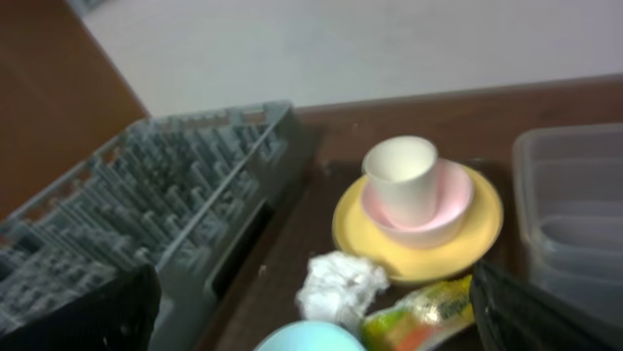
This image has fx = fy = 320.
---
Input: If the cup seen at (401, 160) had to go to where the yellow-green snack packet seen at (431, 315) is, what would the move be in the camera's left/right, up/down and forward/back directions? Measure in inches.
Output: 0.3 inches right, 5.6 inches down and 2.8 inches back
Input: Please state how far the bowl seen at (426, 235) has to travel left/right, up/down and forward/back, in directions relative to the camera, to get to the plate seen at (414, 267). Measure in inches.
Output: 0.3 inches left, 1.4 inches down and 0.5 inches forward
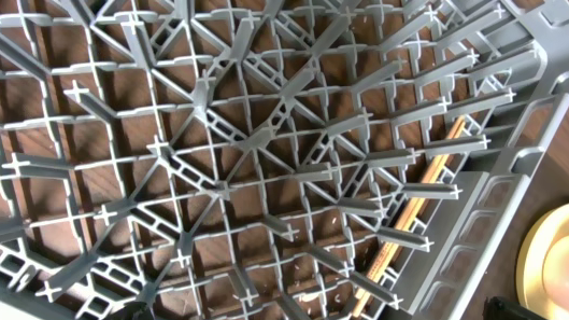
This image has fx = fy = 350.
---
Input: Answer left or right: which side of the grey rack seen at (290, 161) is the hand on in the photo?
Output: Right
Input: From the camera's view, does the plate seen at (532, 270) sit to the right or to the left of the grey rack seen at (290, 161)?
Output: Right
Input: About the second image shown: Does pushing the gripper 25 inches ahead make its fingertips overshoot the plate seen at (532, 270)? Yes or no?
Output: Yes
